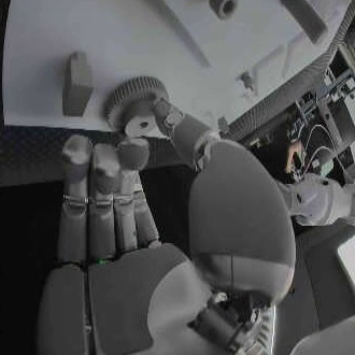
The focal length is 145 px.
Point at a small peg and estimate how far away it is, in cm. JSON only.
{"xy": [75, 81], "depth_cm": 5.9}
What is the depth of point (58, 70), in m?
0.071
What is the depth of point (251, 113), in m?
0.353
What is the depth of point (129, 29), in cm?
7.3
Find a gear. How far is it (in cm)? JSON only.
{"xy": [131, 103], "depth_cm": 11.5}
